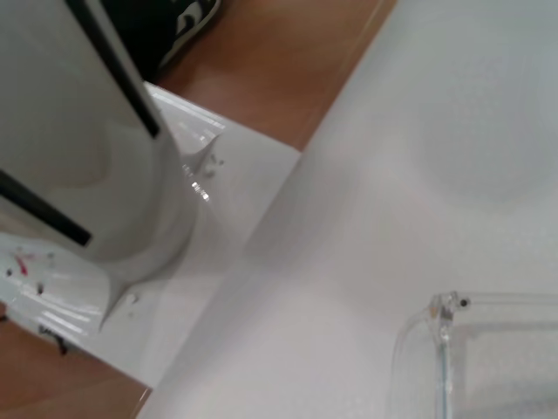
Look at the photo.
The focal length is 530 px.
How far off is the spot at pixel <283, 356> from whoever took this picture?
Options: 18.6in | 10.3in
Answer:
10.3in
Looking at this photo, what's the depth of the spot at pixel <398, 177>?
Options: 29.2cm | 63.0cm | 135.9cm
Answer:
29.2cm
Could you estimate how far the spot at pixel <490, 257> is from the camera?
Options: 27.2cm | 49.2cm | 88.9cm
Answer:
27.2cm
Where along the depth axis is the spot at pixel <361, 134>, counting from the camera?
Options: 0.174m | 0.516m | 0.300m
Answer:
0.300m
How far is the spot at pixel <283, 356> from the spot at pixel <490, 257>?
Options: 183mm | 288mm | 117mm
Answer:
117mm
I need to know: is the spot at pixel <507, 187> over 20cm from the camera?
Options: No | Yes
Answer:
Yes
